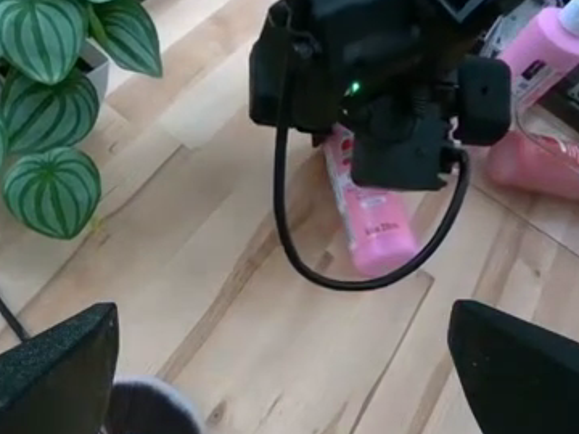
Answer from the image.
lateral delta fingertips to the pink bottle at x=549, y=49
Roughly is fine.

22 centimetres to the right

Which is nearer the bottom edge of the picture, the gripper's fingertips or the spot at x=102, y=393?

the spot at x=102, y=393

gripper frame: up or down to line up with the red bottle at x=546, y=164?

down

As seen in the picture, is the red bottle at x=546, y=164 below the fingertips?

no

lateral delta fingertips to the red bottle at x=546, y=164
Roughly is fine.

26 centimetres to the right

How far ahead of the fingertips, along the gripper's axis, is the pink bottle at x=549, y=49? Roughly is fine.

about 31 centimetres

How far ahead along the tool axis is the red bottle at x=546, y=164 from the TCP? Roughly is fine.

about 36 centimetres

